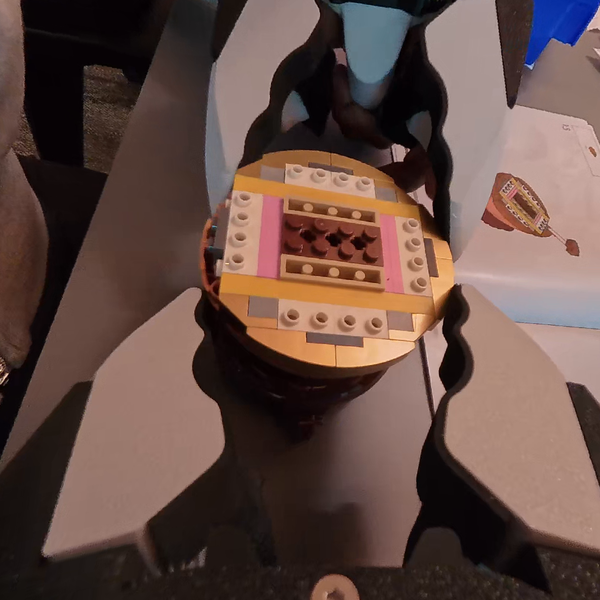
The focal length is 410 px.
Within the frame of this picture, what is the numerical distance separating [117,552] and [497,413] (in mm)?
68

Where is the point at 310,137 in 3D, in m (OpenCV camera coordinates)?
(0.008, -0.097, 0.250)

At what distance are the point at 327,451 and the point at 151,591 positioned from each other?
11.4 centimetres

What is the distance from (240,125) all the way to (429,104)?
70mm

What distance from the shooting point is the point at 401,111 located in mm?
189

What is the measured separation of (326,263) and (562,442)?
7.6cm

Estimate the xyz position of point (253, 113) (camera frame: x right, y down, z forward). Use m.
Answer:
(-0.014, -0.063, 0.144)

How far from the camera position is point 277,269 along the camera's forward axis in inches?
4.77

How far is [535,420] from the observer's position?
7.3cm

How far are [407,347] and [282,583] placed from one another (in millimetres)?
76

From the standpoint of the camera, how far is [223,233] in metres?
0.127

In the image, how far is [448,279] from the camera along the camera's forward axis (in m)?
0.129

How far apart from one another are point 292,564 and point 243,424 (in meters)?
0.052

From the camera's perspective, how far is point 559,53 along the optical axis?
37.0cm

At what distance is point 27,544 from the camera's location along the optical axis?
6.1cm

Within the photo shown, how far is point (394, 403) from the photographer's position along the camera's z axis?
0.564ft

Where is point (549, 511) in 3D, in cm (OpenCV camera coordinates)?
(3.9, 3.3, 5.8)

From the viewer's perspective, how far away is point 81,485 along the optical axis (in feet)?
0.226
